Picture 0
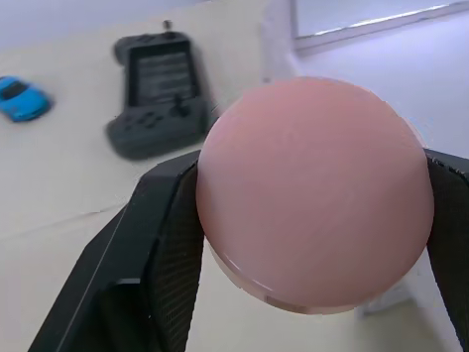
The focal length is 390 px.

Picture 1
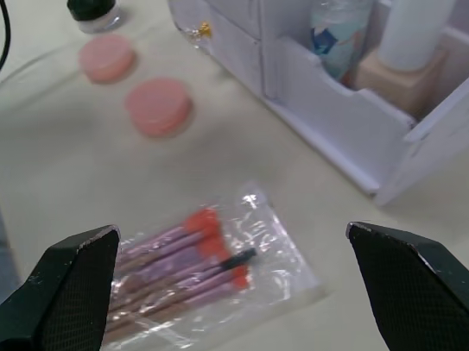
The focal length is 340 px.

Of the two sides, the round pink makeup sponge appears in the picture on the left.
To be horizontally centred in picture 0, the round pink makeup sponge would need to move left.
